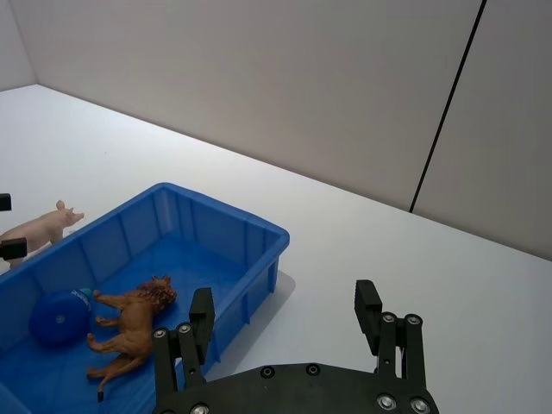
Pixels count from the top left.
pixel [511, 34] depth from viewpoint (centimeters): 34.8
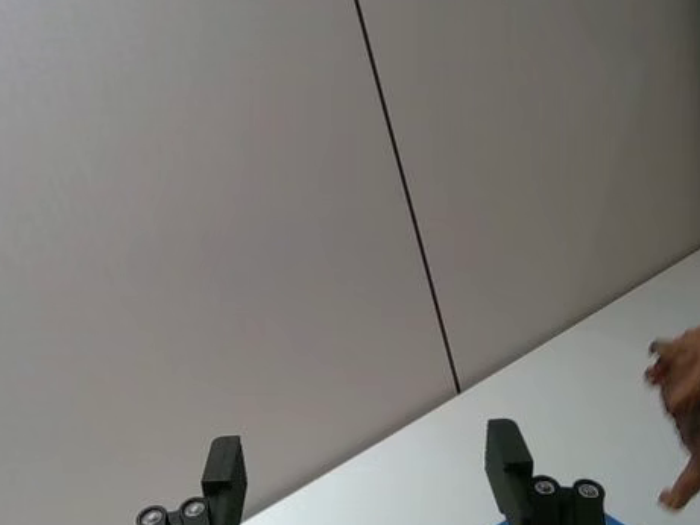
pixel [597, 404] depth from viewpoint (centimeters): 53.1
